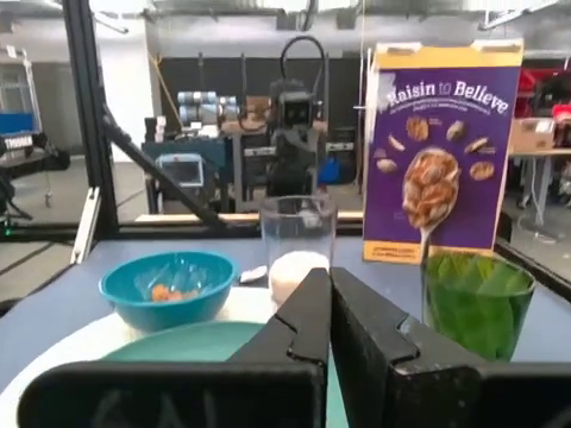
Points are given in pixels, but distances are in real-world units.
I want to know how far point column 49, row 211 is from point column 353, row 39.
About 156.4 in.
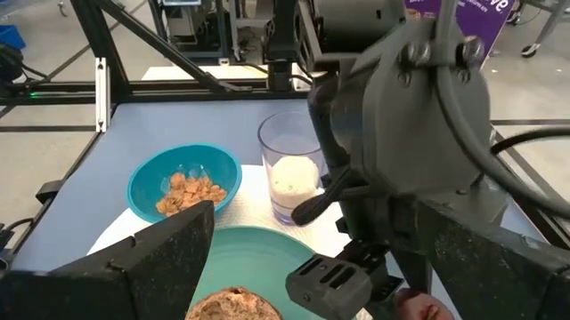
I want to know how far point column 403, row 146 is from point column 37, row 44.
About 165.8 in.
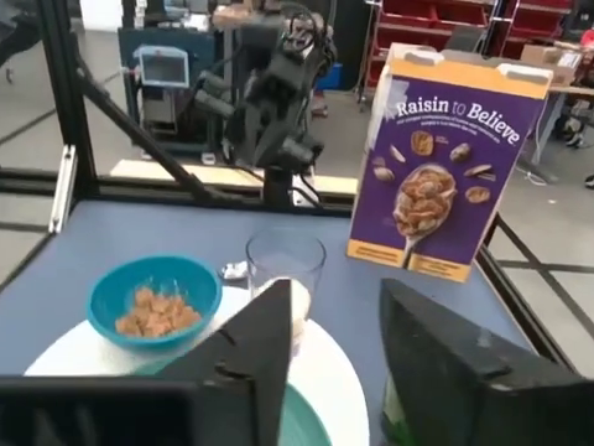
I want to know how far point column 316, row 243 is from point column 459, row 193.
About 10.0 in.
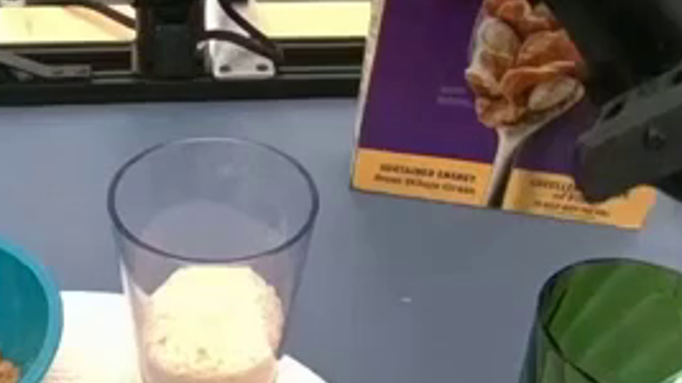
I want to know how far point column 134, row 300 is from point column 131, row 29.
About 18.3 in.
